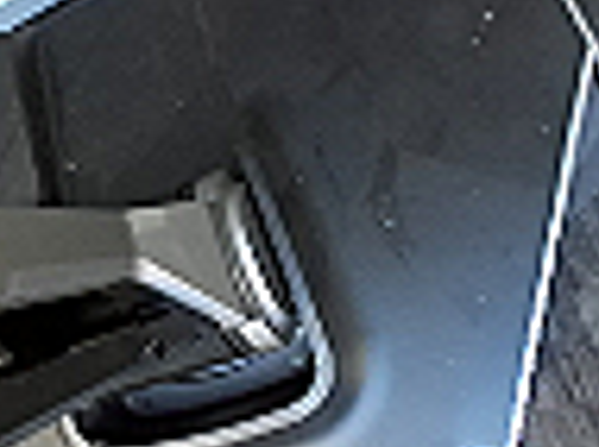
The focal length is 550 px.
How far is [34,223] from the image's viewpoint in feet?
0.592

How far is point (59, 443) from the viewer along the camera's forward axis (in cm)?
42.1

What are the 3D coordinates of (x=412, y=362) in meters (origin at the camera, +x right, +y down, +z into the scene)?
(0.072, 0.091, 0.384)

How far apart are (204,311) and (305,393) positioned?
4.63 inches

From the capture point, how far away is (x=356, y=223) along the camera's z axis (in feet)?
1.314

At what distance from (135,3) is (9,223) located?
407mm

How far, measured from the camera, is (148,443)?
1.287ft

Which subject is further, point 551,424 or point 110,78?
point 551,424

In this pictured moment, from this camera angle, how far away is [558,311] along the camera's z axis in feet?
2.196

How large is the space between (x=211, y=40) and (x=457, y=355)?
31.6 centimetres

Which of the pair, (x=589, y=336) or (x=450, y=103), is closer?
(x=450, y=103)

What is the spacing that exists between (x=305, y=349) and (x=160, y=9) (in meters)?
0.333

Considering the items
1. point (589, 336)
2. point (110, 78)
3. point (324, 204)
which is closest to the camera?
point (324, 204)

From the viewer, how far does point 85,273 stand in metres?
0.207

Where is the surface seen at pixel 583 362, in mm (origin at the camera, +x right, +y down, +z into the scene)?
(302, 151, 671)

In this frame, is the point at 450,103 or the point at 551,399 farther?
the point at 551,399

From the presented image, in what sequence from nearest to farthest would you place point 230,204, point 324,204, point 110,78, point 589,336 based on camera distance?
point 230,204 → point 324,204 → point 110,78 → point 589,336

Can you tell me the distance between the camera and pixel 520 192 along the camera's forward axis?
0.383m

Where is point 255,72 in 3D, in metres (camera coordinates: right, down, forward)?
(-0.035, -0.119, 0.430)

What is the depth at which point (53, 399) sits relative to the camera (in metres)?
0.177

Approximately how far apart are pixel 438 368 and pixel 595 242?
0.373 m

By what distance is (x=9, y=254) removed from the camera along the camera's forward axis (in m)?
0.163

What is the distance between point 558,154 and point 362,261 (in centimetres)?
13.7
